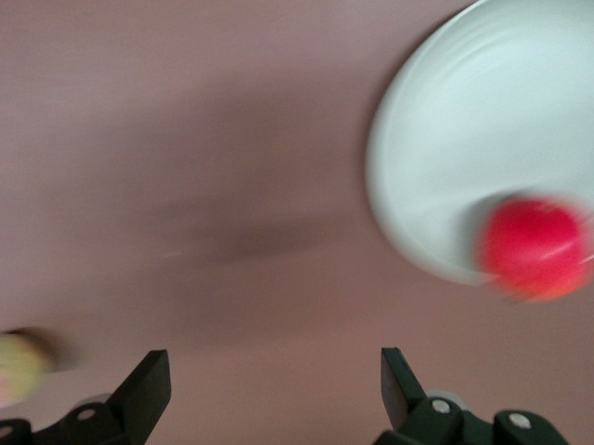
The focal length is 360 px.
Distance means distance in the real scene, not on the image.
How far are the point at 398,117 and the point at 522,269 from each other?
0.457 feet

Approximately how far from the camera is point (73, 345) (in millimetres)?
416

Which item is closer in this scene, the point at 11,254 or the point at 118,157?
the point at 118,157

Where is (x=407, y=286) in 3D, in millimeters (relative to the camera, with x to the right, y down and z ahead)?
(104, 59, 343)

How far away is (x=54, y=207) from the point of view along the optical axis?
337 mm

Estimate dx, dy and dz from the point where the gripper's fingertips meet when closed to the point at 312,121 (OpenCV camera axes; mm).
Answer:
(21, -140, 120)

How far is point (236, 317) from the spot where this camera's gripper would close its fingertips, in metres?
0.22

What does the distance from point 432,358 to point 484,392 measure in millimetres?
81

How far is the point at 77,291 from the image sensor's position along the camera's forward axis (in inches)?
14.96

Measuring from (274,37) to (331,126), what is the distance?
7.7 cm

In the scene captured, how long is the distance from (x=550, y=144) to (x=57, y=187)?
42.0 centimetres

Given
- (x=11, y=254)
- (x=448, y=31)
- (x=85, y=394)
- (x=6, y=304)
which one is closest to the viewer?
(x=448, y=31)

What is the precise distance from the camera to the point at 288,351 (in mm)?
392

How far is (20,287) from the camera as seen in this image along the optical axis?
1.259 feet

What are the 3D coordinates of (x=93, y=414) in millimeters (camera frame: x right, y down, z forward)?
(-59, 55, 102)

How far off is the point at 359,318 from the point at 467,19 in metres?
0.27

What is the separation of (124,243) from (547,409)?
48.9 centimetres

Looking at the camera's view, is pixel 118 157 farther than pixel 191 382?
No

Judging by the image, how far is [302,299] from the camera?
360 millimetres

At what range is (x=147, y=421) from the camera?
0.414ft

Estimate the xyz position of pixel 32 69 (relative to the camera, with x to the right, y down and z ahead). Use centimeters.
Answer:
(-21.2, -12.3, 28.3)

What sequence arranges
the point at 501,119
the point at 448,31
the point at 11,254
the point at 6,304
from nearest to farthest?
1. the point at 448,31
2. the point at 501,119
3. the point at 11,254
4. the point at 6,304

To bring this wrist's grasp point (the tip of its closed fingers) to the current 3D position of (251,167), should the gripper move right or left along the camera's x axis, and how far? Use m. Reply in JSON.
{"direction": "left", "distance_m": 0.030}

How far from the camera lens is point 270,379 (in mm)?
414

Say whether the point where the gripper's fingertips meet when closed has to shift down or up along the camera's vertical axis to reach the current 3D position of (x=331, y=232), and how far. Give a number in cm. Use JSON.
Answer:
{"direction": "up", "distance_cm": 5.2}

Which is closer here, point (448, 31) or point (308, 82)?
point (448, 31)

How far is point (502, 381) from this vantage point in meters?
0.39
